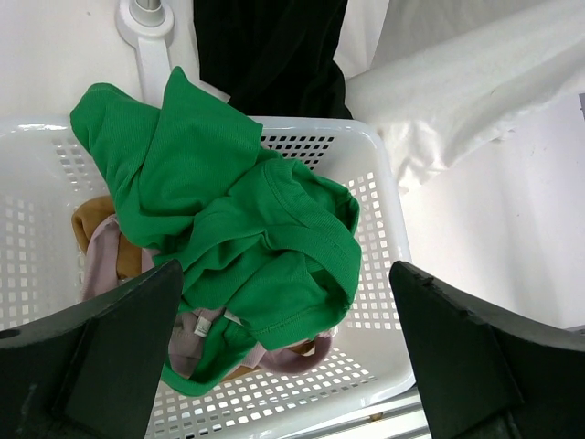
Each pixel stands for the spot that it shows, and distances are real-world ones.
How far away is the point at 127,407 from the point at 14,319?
0.224m

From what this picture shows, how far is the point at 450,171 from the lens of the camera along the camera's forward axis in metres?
0.538

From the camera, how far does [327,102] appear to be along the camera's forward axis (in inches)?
15.61

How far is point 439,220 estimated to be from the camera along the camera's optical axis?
0.513 m

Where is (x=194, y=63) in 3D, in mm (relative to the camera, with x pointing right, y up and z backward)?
(-117, 187, -417)

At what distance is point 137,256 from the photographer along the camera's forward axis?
31.7 centimetres

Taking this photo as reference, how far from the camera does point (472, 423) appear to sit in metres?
0.085

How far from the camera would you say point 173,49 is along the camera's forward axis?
16.15 inches

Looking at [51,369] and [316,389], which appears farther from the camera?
[316,389]

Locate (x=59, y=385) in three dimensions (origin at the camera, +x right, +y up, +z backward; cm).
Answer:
(-4.6, -3.2, -7.0)

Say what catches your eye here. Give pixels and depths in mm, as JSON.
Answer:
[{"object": "green garment", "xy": [229, 230], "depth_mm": 274}]

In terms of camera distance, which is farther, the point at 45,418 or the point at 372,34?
the point at 372,34

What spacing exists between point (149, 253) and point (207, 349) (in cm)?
9.3

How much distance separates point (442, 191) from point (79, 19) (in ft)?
1.658

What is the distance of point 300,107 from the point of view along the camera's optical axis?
389 mm

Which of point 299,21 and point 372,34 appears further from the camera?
point 372,34

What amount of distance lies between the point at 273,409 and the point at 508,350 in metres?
0.262

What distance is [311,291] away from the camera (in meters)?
0.288
